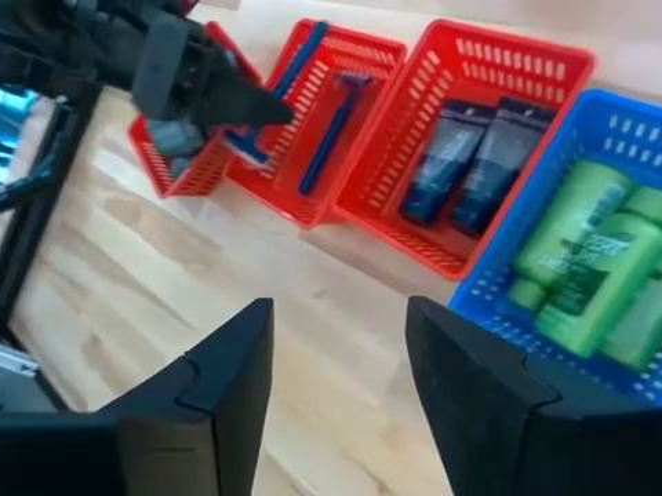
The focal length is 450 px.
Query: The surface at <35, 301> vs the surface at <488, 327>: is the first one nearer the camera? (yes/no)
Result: no
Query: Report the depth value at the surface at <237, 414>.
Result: about 7.0 cm
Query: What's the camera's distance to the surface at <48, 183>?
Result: about 60.5 cm
